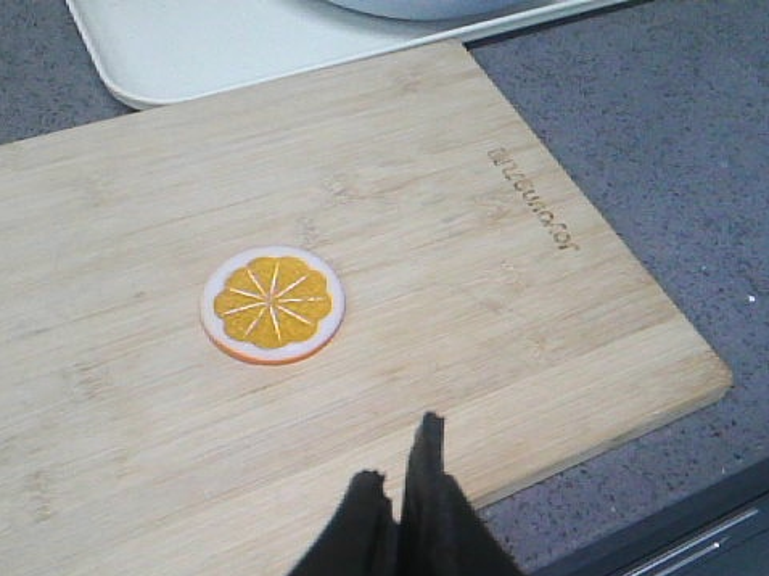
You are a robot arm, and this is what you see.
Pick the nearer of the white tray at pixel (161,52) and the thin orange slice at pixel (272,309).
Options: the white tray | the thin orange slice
the thin orange slice

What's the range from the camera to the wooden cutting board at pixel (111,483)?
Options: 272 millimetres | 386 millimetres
272 millimetres

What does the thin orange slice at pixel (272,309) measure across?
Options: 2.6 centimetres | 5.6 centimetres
5.6 centimetres

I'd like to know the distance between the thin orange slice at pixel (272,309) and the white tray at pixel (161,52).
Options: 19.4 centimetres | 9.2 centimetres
19.4 centimetres

